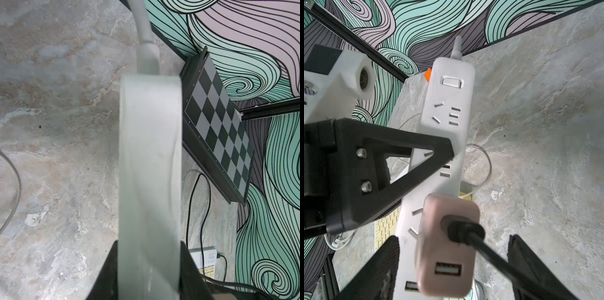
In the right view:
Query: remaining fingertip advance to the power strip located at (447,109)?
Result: 3.2 inches
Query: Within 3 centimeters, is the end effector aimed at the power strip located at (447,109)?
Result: no
